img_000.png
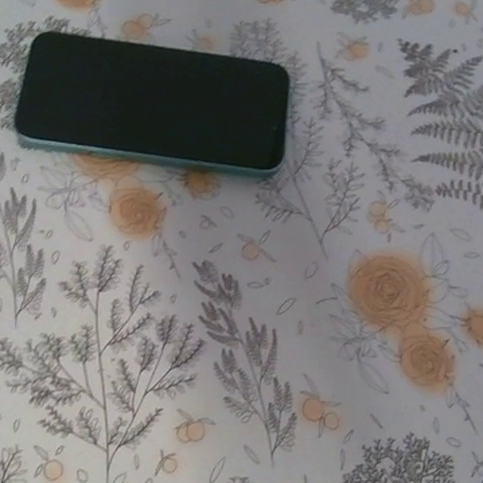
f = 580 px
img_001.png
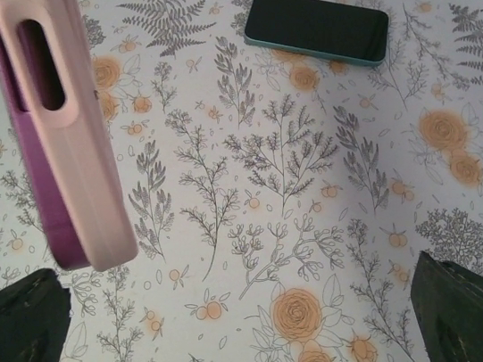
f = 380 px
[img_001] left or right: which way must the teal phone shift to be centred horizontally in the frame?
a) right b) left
b)
